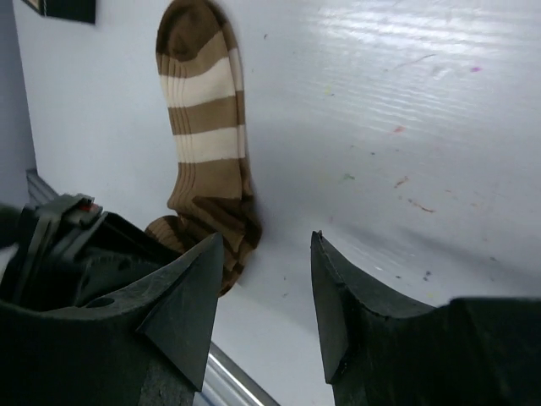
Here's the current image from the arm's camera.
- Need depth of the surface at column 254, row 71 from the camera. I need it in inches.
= 8.7
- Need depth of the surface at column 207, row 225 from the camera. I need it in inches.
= 10.2
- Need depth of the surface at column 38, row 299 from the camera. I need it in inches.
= 5.7
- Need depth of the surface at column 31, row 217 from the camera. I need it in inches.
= 5.8
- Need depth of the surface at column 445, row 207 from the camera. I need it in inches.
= 6.4
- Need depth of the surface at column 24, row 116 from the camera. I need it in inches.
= 22.6
